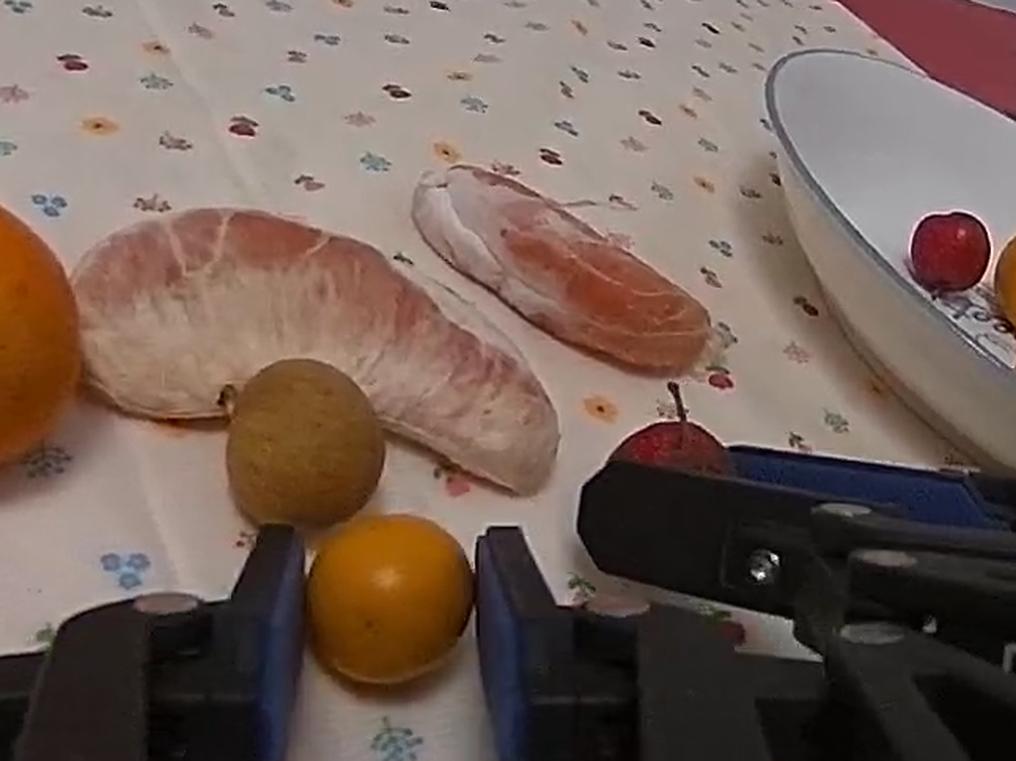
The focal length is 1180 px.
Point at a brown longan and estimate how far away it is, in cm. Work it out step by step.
Pixel: (302, 441)
Endpoints: (225, 442), (387, 448)
Span in pixels = sqrt((387 - 225)^2 + (448 - 442)^2) = 162 px
True span ≈ 2.5 cm
Distance = focal length * true span / span in pixels = 1180 * 2.5 / 162 = 18.2 cm
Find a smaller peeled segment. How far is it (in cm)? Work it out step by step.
Pixel: (562, 286)
Endpoints: (420, 184), (703, 363)
Span in pixels = sqrt((703 - 420)^2 + (363 - 184)^2) = 335 px
True span ≈ 7.3 cm
Distance = focal length * true span / span in pixels = 1180 * 7.3 / 335 = 25.7 cm
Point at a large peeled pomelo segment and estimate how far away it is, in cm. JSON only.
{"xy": [307, 338], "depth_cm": 19.7}
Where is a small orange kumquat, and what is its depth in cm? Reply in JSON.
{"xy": [389, 598], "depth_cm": 15.1}
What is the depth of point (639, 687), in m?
0.09
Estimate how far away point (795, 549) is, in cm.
14.5
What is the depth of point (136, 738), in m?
0.08
